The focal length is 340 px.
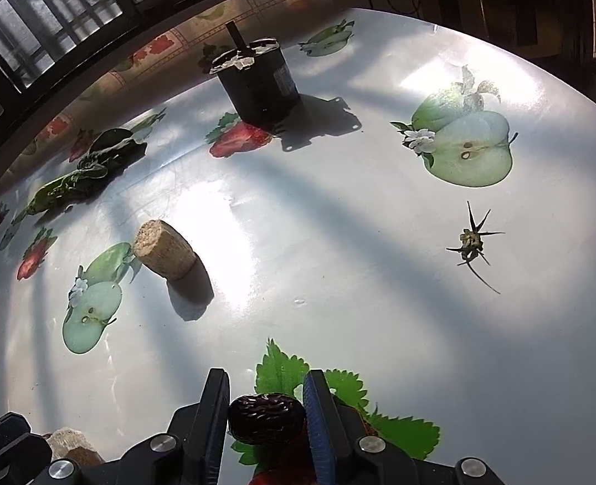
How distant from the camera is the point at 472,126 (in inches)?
7.10

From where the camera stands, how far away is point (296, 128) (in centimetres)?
25.5

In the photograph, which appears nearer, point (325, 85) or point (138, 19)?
point (325, 85)

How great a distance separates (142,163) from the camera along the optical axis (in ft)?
1.05

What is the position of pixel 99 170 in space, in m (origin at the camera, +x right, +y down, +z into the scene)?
(-0.212, -0.085, 0.321)

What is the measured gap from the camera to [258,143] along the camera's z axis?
260mm

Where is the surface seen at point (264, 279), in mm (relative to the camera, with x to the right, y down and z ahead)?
(-17, 19, 169)

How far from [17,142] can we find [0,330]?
1.18 meters

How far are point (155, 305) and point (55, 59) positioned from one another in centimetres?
139.1

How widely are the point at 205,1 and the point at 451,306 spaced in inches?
46.42

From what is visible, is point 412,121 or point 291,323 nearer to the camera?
point 291,323

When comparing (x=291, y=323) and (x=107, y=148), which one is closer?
(x=291, y=323)

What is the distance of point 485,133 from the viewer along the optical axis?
0.17m

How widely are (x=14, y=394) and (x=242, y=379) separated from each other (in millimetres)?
206

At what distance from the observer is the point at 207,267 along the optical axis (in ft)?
0.61

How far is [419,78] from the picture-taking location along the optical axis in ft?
0.76

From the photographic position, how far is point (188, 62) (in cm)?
46.7

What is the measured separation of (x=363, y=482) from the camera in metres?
0.06

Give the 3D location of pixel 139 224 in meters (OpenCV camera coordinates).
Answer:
(-0.123, -0.017, 0.245)

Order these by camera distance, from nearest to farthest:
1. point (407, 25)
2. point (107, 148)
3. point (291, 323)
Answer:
1. point (291, 323)
2. point (407, 25)
3. point (107, 148)

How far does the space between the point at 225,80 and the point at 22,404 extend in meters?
0.30

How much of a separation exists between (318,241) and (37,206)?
15.27 inches

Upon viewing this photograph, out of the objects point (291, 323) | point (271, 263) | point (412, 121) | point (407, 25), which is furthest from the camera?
point (407, 25)
